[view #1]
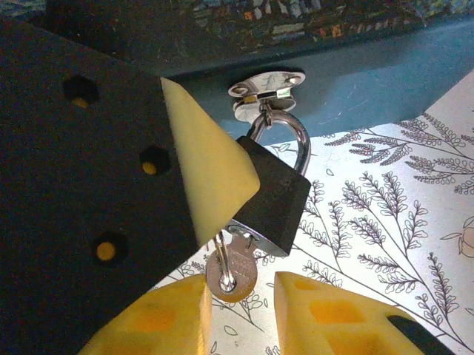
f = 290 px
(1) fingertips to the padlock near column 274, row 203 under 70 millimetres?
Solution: Yes
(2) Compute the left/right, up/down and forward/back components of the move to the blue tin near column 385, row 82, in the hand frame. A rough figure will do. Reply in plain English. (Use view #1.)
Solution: Approximately 52 millimetres right, 59 millimetres up and 38 millimetres forward.
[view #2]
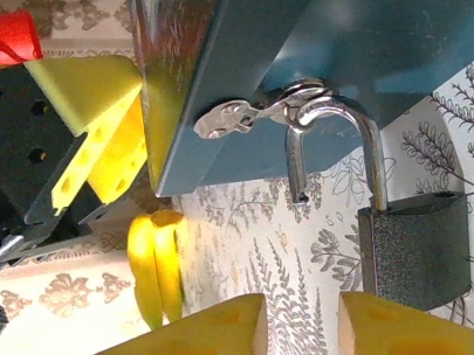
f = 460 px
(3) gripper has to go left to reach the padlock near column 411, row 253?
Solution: No
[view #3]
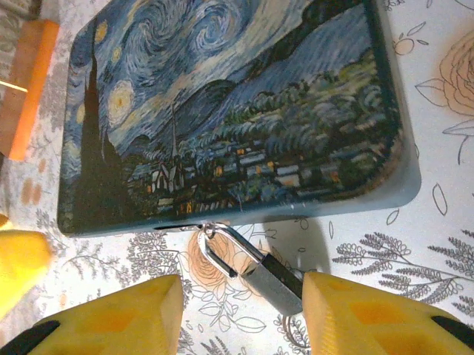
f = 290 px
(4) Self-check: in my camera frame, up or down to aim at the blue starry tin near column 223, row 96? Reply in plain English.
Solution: Shift up, then it points at the blue starry tin near column 223, row 96.
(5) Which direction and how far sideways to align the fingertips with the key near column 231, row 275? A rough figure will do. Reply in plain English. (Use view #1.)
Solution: 3 millimetres left or so.
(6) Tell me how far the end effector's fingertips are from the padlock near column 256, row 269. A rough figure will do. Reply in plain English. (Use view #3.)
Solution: That's about 37 millimetres.
